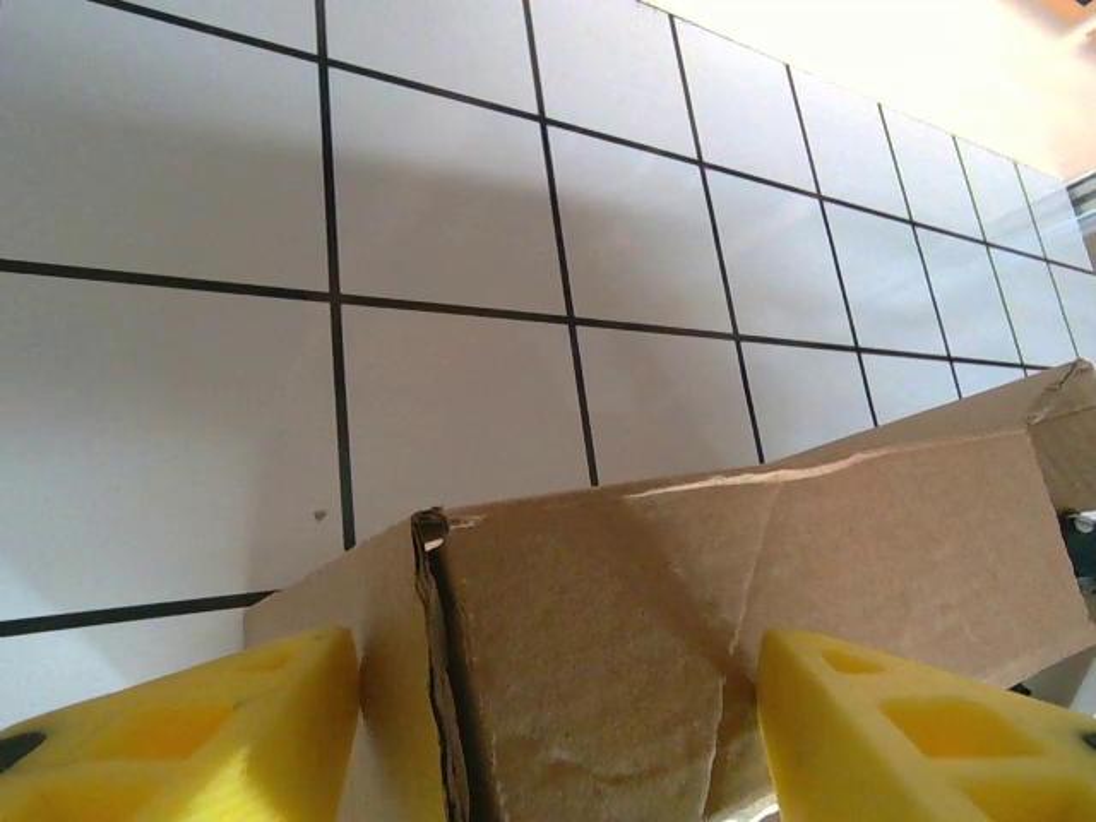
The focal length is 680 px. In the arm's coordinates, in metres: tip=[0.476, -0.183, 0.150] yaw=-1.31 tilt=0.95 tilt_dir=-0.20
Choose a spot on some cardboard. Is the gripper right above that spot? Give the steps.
Cardboard: pixel (560, 658)
Where the gripper would land: (555, 661)
Gap right in the picture ≈ -0.007 m
Gap up in the picture ≈ 0.000 m
Picture right, in the arm's axes = (cos(yaw), sin(yaw)) = (cos(-1.31), sin(-1.31)) = (0.258, -0.966)
Picture up, in the arm's axes = (-sin(yaw), cos(yaw)) = (0.966, 0.258)
Move = gap right × picture right + gap up × picture up = -0.007 × (0.258, -0.966) + 0.000 × (0.966, 0.258) = (-0.002, 0.007) m
New position = tip + move = (0.476, -0.183) + (-0.002, 0.007) = (0.474, -0.176) m
Distance to move = √((-0.002)² + 0.007²) = 0.007 m
Lined up (within 0.02 m)? 0.007 < 0.02, so yes
